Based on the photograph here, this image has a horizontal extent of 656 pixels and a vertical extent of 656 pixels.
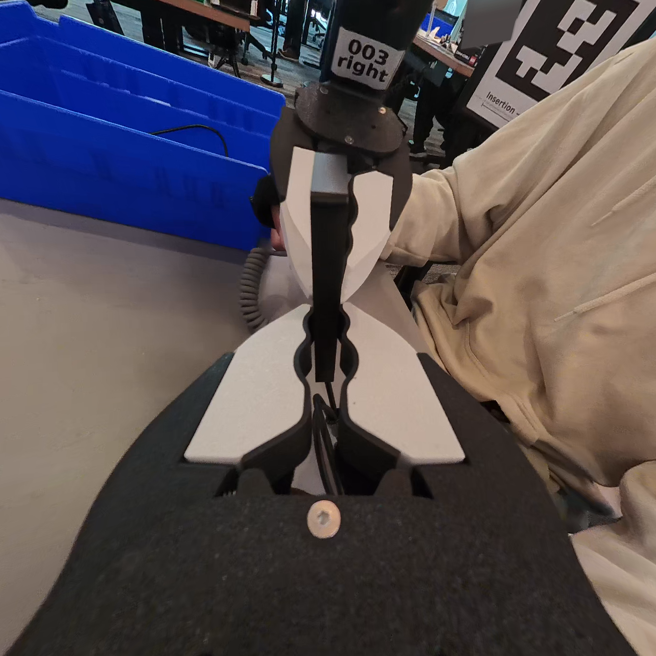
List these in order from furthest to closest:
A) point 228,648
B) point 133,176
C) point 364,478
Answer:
point 133,176 > point 364,478 > point 228,648

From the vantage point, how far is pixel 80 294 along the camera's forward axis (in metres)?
0.23

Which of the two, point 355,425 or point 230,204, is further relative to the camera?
point 230,204

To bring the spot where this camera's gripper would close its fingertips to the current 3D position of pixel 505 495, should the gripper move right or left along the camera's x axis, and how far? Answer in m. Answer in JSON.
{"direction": "right", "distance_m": 0.038}

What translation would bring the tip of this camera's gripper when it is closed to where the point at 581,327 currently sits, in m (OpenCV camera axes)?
(0.291, 0.009, 0.172)

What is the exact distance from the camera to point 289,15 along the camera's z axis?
10.929 feet

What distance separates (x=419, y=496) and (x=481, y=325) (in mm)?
412

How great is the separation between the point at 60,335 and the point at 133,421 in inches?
3.61

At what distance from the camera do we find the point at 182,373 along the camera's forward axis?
8.51 inches

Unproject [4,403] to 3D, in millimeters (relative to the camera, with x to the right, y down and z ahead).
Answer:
(-203, 47, 173)

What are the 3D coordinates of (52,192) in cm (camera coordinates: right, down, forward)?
(-25.5, -12.5, 25.5)

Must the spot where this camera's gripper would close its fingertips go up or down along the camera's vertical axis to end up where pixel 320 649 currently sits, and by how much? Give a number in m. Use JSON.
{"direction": "down", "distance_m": 0.052}

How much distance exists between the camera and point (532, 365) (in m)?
0.38

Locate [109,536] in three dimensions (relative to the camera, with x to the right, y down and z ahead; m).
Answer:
(-0.040, 0.038, 0.050)

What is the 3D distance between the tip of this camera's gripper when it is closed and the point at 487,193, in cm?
38.4

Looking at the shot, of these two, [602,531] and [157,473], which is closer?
[157,473]

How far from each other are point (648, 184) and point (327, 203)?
37.9 centimetres

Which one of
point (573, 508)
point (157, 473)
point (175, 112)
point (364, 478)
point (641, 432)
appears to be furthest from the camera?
point (573, 508)

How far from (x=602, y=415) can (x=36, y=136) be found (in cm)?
61.0

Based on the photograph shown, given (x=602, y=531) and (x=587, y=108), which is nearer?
(x=602, y=531)

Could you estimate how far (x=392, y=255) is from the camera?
40.7 cm

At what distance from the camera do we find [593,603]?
43 mm

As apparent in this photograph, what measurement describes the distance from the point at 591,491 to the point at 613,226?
329mm

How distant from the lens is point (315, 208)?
3.00 inches

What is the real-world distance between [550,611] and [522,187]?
0.47 meters

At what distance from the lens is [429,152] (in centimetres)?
283.8

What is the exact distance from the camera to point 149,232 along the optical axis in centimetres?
29.1
